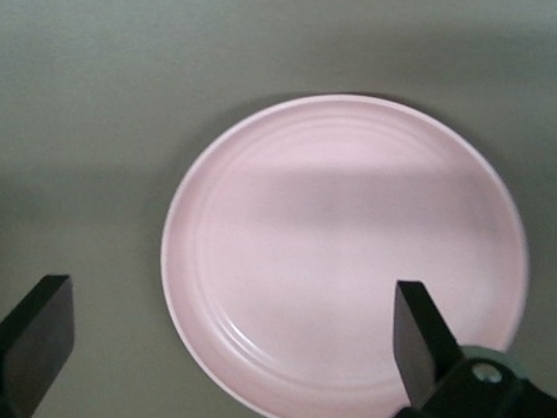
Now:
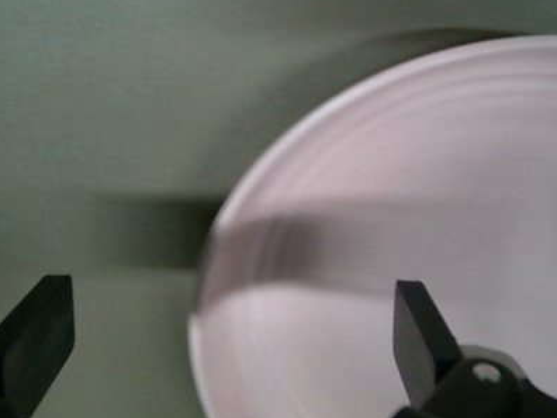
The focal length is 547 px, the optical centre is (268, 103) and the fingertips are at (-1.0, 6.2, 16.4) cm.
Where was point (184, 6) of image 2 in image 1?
[163, 80]
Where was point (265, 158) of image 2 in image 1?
[201, 158]
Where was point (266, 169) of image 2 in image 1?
[202, 164]
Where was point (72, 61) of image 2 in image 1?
[99, 109]
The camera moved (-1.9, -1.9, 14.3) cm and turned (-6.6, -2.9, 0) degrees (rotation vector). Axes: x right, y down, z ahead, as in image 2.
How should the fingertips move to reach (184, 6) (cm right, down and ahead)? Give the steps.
Same point in image 1: (163, 80)
Lens distortion: small
Without the rotation = (163, 80) rotated by (6.6, 2.9, 0) degrees = (190, 17)
Disparity in y = 17 - 6 = 11 px
Pixels from centre = 17 - 103 = -86 px
Depth = (focal length * move down - pixels from centre * move ahead) / disparity = (547 * (-1.9) - (-86) * 14.3) / 11 = (-1039.3 - (-1229.8)) / 11 = 190.5 / 11 = 17.3 cm
Right of the camera = (x - centre x) * depth / focal length = (184 - 268) * 17.3 / 547 = -2.7 cm
Down from the camera = (y - centre y) * depth / focal length = (6 - 103) * 17.3 / 547 = -3.1 cm
From the fingertips = (right, down, depth) - fingertips = (-2.7, -3.1, 17.3) - (-1.0, 6.2, 16.4) = (-1.7, -9.3, 0.9) cm
Between the fingers? no
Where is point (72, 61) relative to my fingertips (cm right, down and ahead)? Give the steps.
Same point in image 1: (99, 109)
Lens distortion: small
Without the rotation = (99, 109) rotated by (6.6, 2.9, 0) degrees = (128, 46)
Disparity in x = 128 - 72 = 56 px
Pixels from centre = 128 - 268 = -140 px
Depth = (focal length * move right - pixels from centre * move ahead) / disparity = (547 * (-1.9) - (-140) * 14.3) / 56 = (-1039.3 - (-2002)) / 56 = 962.7 / 56 = 17.2 cm
Right of the camera = (x - centre x) * depth / focal length = (72 - 268) * 17.2 / 547 = -6.2 cm
Down from the camera = (y - centre y) * depth / focal length = (61 - 103) * 17.2 / 547 = -1.3 cm
From the fingertips = (right, down, depth) - fingertips = (-6.2, -1.3, 17.2) - (-1.0, 6.2, 16.4) = (-5.2, -7.5, 0.8) cm
Between the fingers? no
